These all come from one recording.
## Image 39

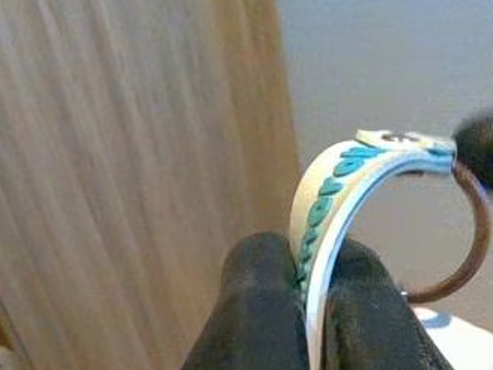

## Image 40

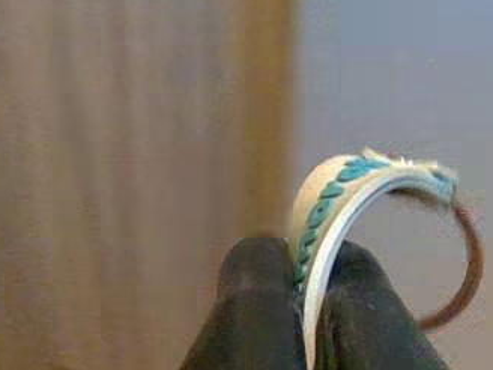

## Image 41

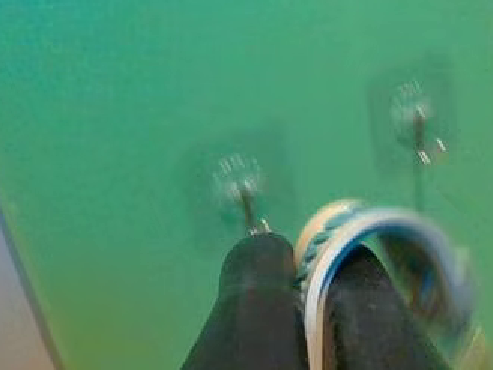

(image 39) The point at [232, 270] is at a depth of 0.08 meters.
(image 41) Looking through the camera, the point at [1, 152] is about 0.20 meters away.
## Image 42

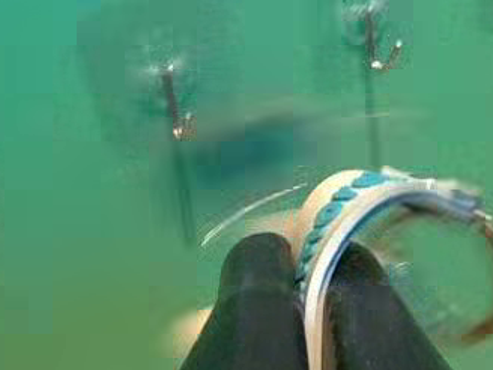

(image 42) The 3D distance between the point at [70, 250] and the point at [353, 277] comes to 0.15 meters.
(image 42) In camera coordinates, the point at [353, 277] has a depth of 0.08 meters.
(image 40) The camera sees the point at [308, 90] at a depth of 0.42 meters.
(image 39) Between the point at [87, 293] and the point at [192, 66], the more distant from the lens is the point at [87, 293].
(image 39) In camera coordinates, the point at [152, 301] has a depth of 0.81 meters.
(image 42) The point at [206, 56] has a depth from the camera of 0.21 meters.
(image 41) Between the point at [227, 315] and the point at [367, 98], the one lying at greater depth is the point at [367, 98].
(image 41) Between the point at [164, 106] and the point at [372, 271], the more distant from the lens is the point at [164, 106].
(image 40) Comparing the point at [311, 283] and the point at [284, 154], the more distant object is the point at [284, 154].
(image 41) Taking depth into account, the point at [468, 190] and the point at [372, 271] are 0.23 meters apart.
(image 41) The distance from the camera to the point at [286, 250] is 0.09 meters.
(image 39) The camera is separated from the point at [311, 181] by 0.09 meters.
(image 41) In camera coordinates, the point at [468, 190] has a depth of 0.29 meters.
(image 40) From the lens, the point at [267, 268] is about 0.08 meters away.
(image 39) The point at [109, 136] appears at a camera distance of 0.71 meters.
